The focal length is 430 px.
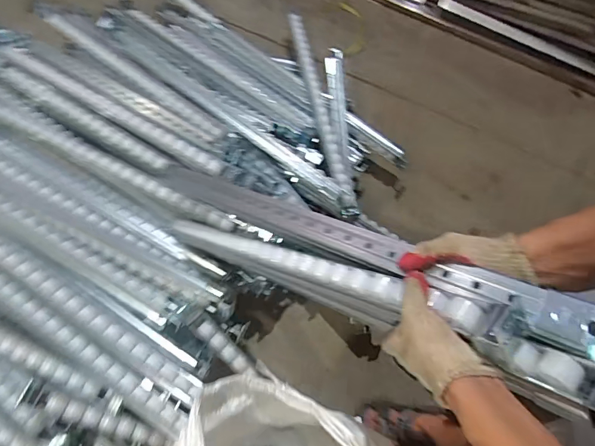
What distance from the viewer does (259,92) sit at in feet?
4.66

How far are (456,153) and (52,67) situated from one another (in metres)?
1.31

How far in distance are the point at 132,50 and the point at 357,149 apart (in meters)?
0.77

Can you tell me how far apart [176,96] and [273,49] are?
578 mm

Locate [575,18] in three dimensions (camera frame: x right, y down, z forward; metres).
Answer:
(0.974, -0.719, 1.506)

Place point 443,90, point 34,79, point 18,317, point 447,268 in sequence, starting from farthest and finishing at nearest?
point 443,90, point 34,79, point 18,317, point 447,268

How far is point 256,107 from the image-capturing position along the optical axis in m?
1.35

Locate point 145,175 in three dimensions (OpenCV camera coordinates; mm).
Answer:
(-384, -122, 1078)

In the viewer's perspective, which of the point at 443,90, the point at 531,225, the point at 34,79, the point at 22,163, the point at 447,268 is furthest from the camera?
the point at 443,90

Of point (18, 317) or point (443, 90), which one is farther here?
point (443, 90)

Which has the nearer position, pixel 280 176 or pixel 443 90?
pixel 280 176

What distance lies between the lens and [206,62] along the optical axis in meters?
1.44

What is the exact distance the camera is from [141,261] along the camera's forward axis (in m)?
0.98

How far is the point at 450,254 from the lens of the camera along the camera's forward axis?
0.47 metres

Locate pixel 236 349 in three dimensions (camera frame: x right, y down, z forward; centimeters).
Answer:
(-13.6, 28.0, 94.6)

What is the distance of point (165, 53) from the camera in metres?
1.41

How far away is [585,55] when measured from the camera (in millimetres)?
1496

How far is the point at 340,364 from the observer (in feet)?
4.19

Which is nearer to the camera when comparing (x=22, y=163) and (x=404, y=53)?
(x=22, y=163)

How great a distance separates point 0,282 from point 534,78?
5.773 feet

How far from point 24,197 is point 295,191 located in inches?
26.87

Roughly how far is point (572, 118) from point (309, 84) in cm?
91.7

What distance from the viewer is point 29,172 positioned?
3.579 ft
